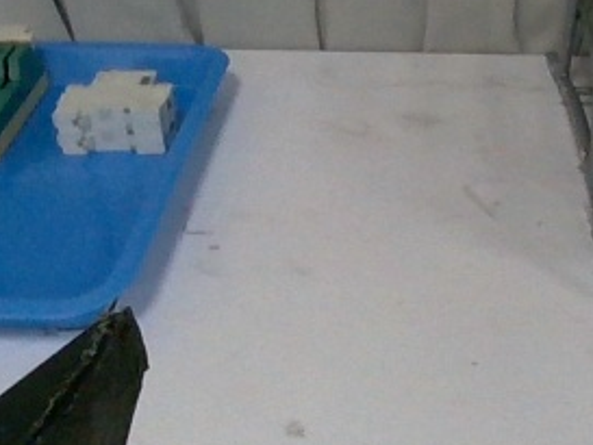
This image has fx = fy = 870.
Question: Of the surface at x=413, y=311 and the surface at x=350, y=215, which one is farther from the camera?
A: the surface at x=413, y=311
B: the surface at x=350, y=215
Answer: B

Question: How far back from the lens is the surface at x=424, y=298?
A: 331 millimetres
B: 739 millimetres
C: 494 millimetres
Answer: C

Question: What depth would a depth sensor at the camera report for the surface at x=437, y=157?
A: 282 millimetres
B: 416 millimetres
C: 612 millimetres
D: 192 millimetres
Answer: C

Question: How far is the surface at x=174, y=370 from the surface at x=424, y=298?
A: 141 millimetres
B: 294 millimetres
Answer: A

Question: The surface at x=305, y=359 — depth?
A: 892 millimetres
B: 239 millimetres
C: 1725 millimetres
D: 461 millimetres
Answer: D

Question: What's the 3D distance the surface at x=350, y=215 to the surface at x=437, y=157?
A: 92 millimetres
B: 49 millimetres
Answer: A

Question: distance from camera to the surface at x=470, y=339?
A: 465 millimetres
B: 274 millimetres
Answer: A

